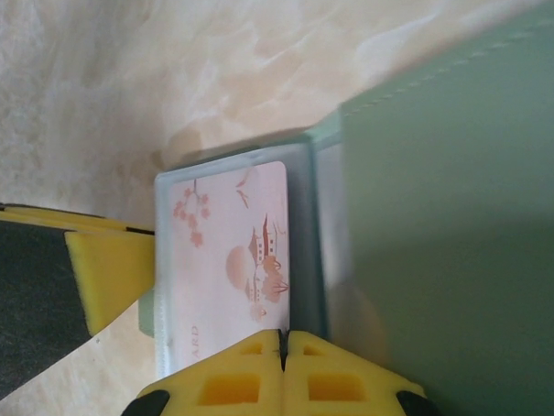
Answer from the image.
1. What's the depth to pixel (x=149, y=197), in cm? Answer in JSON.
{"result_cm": 17.1}
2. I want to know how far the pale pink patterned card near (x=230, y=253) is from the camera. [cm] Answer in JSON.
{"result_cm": 10.7}
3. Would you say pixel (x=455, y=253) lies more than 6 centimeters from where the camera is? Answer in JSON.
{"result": true}
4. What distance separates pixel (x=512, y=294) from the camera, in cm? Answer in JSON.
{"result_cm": 7.0}
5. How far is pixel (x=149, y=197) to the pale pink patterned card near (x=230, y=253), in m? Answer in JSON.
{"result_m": 0.081}
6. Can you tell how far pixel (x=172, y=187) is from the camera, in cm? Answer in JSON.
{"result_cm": 12.9}
